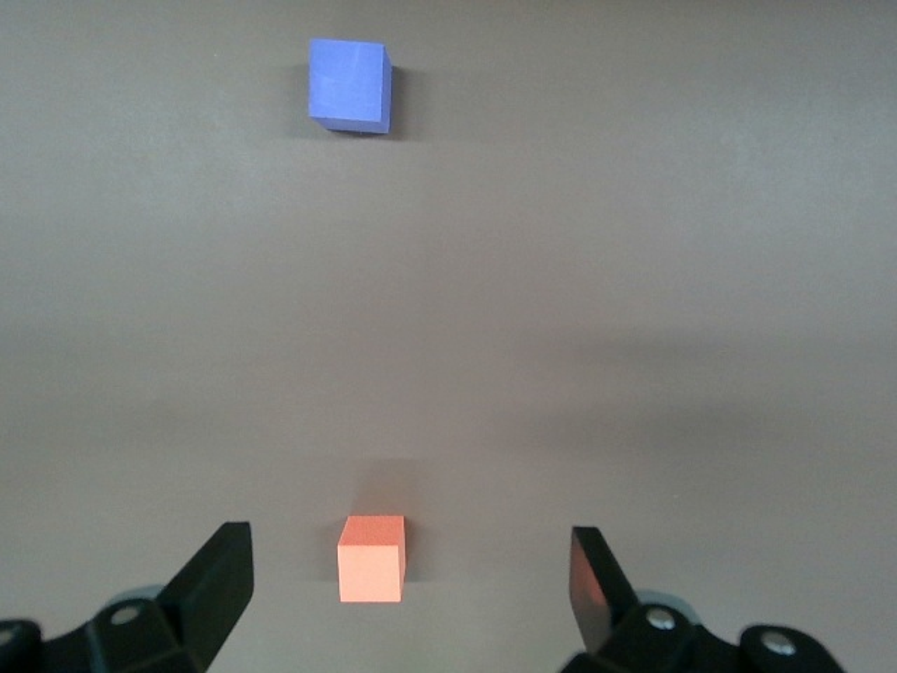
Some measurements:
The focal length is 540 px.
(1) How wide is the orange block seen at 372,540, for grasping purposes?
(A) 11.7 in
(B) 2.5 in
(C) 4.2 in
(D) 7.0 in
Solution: B
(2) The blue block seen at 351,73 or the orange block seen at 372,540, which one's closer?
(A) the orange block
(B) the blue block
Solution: B
